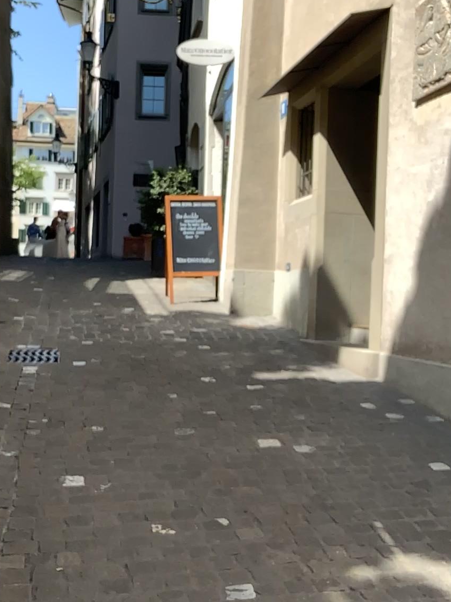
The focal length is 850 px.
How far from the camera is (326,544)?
309cm

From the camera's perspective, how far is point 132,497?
11.4 feet

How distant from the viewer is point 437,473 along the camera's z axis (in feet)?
12.7

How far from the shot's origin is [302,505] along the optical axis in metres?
3.46

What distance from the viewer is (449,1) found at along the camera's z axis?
482 centimetres

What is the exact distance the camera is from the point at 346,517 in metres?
3.35

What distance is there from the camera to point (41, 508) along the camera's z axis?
331cm

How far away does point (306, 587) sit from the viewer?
108 inches
